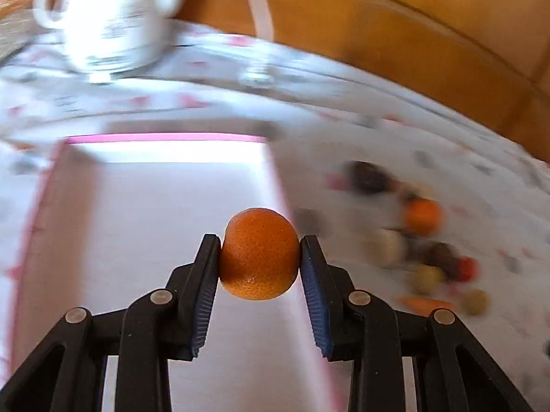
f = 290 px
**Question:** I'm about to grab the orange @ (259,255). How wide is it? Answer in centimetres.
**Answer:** 3.0 cm

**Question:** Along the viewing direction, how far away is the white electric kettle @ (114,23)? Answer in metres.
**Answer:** 0.287 m

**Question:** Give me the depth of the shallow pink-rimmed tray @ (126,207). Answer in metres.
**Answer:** 0.216 m

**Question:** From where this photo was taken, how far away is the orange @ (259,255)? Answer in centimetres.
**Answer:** 10.0 cm

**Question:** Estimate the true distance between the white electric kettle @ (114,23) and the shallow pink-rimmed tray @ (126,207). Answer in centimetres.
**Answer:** 22.9 cm

